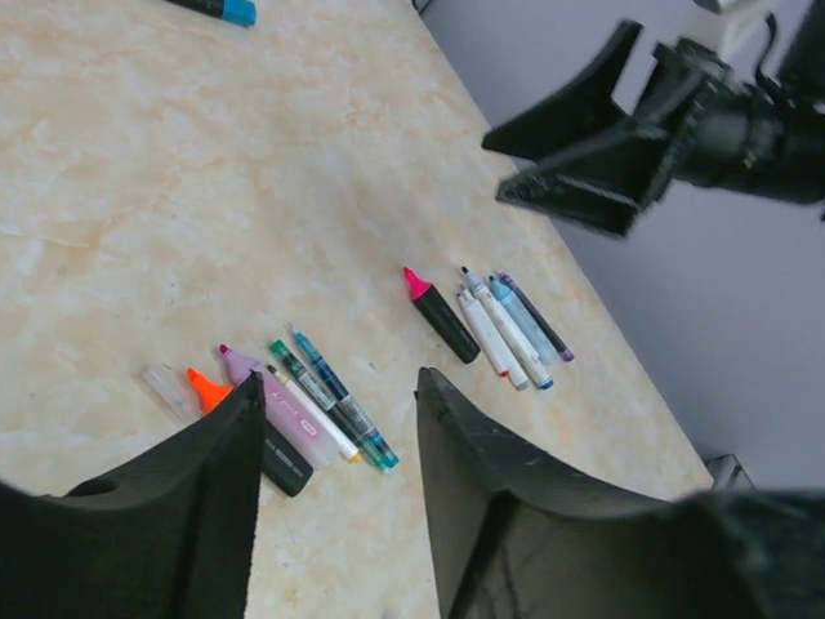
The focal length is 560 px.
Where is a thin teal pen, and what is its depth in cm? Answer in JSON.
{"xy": [357, 415], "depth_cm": 39.2}
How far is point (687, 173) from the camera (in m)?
0.341
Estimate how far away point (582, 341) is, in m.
0.609
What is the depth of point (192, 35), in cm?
47.6
